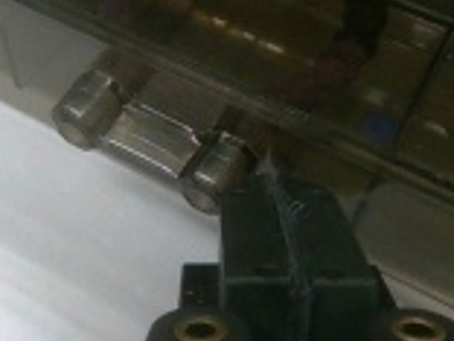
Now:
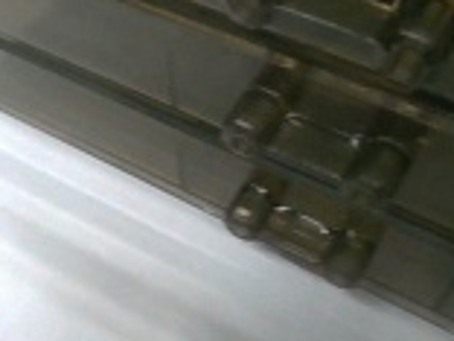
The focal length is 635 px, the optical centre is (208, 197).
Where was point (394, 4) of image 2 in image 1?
out of view
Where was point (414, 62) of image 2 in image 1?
out of view
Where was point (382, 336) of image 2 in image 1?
hidden
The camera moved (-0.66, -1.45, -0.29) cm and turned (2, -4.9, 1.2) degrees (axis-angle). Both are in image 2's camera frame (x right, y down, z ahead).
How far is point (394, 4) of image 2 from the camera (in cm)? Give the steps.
In image 1: out of view, so can't triangulate
Depth ≈ 9.1 cm
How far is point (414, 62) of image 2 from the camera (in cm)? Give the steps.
In image 1: out of view, so can't triangulate
Depth ≈ 8.7 cm
